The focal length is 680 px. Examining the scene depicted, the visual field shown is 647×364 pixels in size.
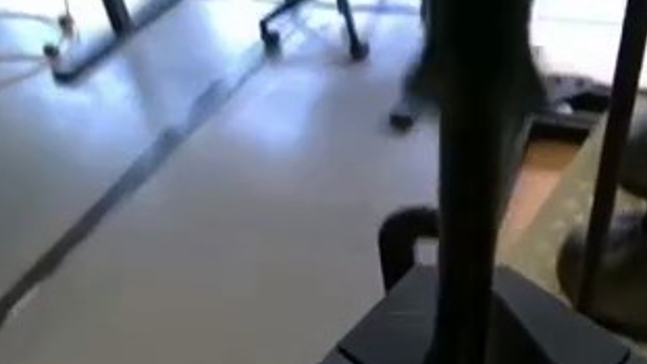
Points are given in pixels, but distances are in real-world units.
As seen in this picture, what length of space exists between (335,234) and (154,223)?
1.673 feet

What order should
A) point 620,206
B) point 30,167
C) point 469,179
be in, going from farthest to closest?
1. point 30,167
2. point 620,206
3. point 469,179

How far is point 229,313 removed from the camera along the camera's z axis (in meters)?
1.604

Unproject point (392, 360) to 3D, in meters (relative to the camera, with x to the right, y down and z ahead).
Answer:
(0.007, 0.019, 0.071)

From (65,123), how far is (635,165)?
7.508 ft

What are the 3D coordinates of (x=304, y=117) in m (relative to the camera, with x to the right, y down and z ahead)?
(-0.054, -0.206, 2.179)

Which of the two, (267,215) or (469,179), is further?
(267,215)

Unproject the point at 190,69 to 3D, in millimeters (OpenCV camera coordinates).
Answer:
(-478, -410, 2521)

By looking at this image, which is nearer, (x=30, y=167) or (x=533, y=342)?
(x=533, y=342)

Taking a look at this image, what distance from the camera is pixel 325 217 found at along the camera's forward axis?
180.5 cm

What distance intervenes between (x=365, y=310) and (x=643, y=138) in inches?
50.17

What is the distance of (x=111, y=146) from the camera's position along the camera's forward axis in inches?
86.83

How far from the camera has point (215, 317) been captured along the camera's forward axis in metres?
1.600

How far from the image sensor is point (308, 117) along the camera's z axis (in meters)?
2.175

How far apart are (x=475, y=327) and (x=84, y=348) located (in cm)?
164.8

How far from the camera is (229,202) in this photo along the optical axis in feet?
6.268

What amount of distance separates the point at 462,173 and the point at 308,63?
2.414m

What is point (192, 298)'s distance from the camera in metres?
1.658

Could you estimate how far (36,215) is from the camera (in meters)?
1.994

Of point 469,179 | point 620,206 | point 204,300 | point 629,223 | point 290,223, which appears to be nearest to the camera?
point 469,179

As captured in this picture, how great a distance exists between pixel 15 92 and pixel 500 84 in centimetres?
276.2

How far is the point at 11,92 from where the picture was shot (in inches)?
101.18

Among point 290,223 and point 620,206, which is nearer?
point 620,206
